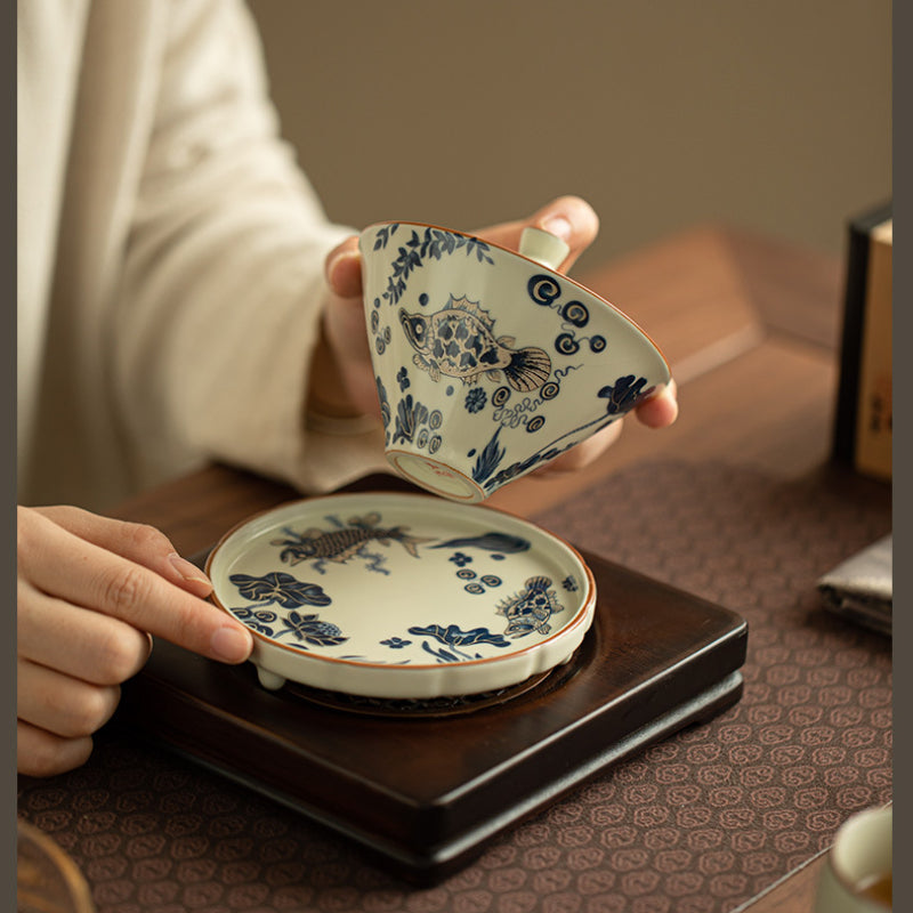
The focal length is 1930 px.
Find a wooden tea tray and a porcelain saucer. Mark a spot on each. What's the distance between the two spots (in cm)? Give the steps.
Wooden tea tray: at (461, 743), depth ≈ 53.7 cm
Porcelain saucer: at (402, 596), depth ≈ 58.9 cm
Difference in the image plane ≈ 4.1 cm
Depth difference = 58.9 - 53.7 = 5.2 cm
Total distance = sqrt(difference in the image plane^2 + depth difference^2) = sqrt(4.1^2 + 5.2^2) = 6.6 cm
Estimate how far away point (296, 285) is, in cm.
78.3
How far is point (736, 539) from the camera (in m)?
0.723
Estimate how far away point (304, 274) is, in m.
0.784
